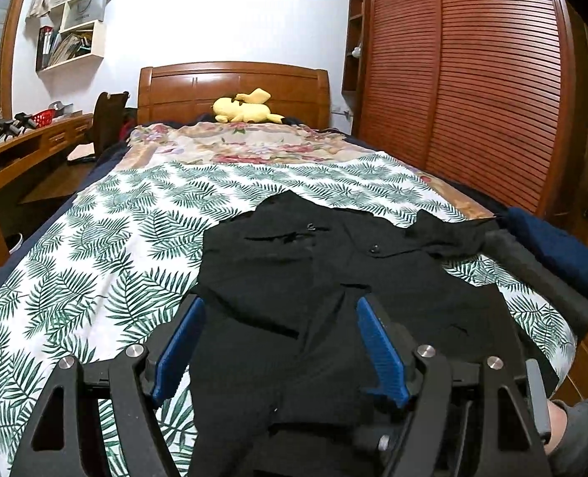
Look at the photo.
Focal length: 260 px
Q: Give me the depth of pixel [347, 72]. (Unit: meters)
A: 1.727 m.
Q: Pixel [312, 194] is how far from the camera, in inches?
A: 28.6 in.
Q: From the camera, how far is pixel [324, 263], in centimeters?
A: 43.1 cm.
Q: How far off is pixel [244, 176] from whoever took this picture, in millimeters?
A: 807 mm.
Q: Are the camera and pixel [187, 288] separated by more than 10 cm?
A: Yes.
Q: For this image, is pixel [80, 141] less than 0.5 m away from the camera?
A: No.
